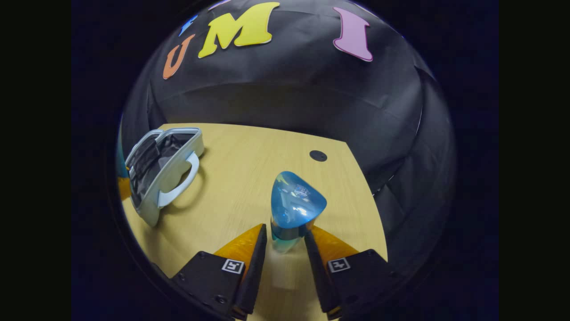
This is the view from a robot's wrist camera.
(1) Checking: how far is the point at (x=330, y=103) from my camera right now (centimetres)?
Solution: Roughly 43 centimetres from the viewpoint.
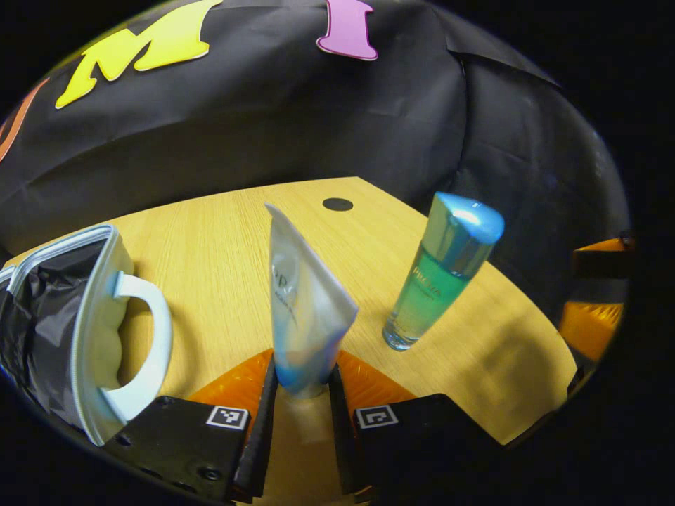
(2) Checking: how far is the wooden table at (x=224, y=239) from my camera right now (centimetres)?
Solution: Roughly 28 centimetres from the viewpoint.
